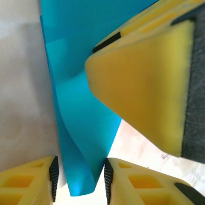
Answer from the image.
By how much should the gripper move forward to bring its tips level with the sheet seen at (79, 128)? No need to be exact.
9 millimetres
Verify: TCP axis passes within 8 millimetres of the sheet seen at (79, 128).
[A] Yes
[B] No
B
